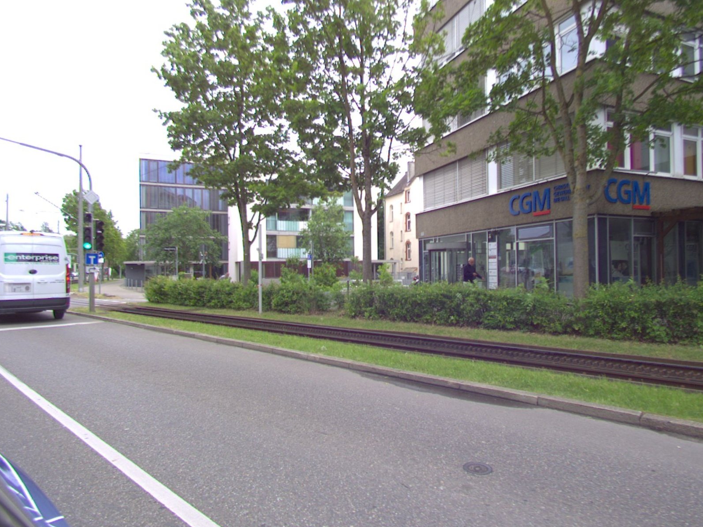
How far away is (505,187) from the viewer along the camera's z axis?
17734 millimetres

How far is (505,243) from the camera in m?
17.7

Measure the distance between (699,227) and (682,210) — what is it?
567cm

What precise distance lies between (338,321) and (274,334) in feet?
8.78

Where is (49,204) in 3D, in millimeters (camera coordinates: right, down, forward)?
(-21355, -4082, 31913)

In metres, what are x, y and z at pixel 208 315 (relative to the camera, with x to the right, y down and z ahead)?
(-5.38, 1.91, 16.76)

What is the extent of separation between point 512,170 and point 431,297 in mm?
8310

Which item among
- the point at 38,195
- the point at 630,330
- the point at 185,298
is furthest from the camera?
the point at 38,195

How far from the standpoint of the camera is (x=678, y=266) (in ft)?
47.5

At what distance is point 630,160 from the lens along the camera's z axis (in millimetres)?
13858

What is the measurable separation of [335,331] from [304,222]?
35274 millimetres

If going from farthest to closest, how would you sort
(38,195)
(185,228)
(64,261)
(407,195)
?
(407,195), (185,228), (38,195), (64,261)

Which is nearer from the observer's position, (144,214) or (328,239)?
(328,239)

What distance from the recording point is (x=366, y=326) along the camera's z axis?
1198cm

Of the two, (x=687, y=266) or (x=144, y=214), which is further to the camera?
(x=144, y=214)

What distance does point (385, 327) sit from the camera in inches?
455

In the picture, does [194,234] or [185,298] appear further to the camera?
[194,234]

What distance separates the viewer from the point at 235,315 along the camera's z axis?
16326 millimetres

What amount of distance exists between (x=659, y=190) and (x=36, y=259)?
64.6 ft

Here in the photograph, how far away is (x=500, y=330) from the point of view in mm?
9926

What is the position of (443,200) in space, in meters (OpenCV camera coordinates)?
(4.53, -3.02, 21.32)

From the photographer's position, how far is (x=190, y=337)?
1040 centimetres

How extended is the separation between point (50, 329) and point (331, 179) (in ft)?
31.6
